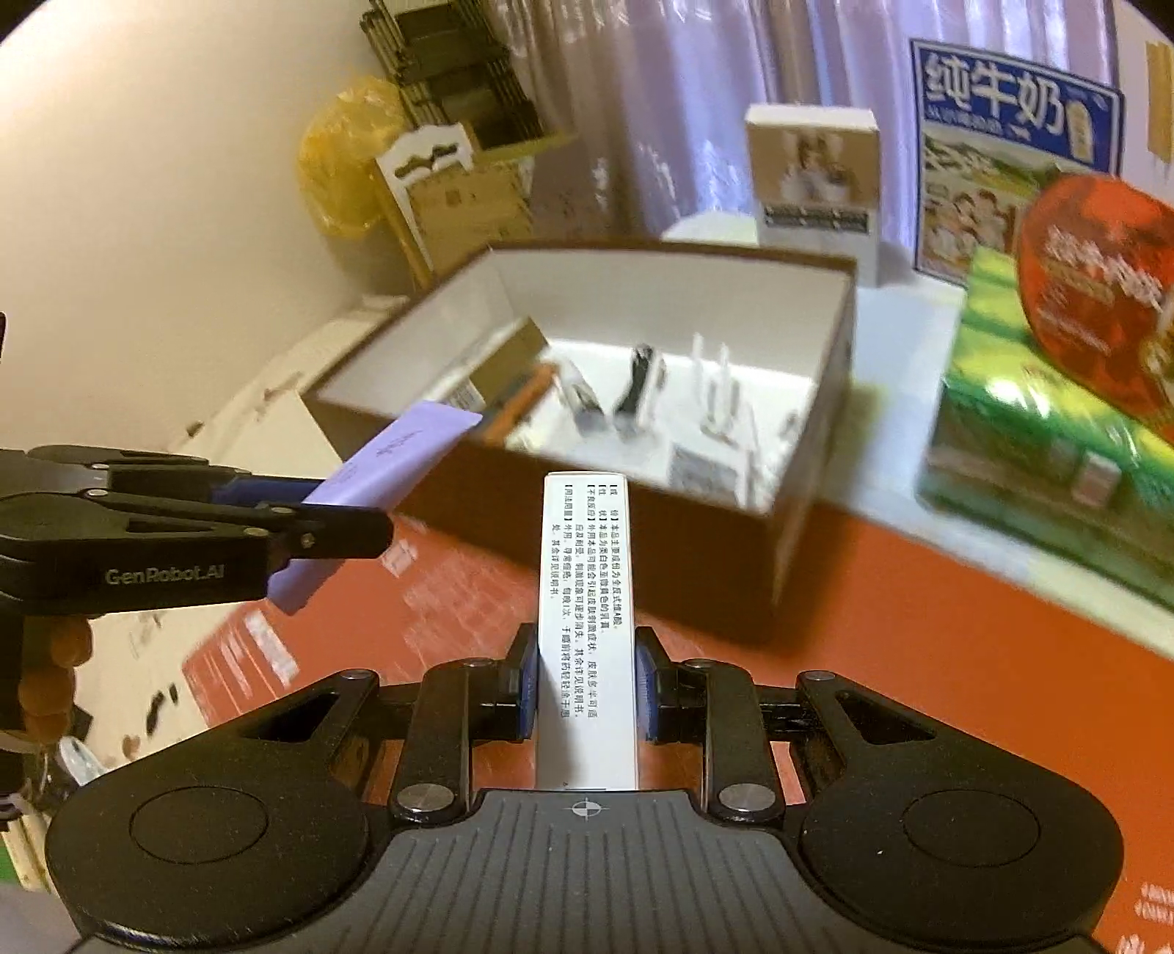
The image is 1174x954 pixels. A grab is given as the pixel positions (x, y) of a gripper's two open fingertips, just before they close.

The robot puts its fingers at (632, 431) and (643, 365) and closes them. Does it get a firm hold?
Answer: No

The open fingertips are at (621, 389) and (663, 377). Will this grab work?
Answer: No

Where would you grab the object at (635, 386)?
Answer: [[620, 391], [662, 395]]

